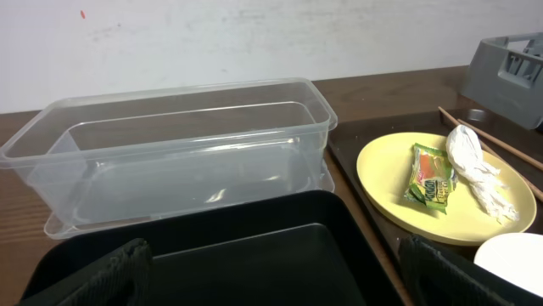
the packet located at column 433, row 181 observed depth:
0.319 metres
the pale-yellow plate located at column 464, row 228 left or right of hand:
right
forward TCP travel left to the pale-yellow plate located at column 464, row 228:
0.149 metres
the packet located at column 433, row 181 lateral position vs fingertips:
right 0.186 metres
